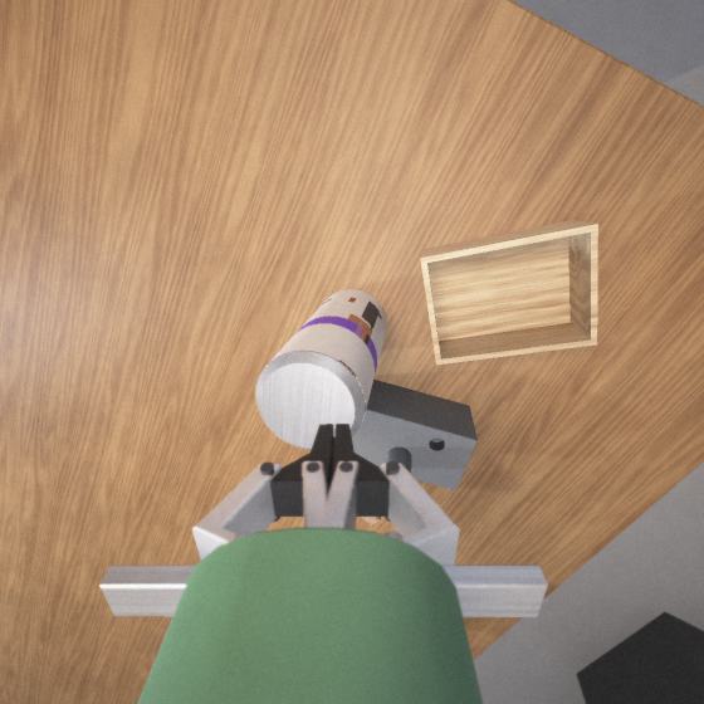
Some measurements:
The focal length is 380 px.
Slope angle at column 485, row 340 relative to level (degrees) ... 88
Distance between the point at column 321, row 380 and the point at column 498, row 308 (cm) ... 16
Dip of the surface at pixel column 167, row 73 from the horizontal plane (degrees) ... 0
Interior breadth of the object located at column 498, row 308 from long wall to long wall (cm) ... 7
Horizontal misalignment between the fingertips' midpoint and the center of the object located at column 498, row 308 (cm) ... 9
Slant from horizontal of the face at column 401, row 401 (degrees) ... 90
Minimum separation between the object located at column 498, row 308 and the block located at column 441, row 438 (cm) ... 4
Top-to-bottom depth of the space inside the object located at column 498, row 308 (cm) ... 4
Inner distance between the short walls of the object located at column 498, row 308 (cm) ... 9
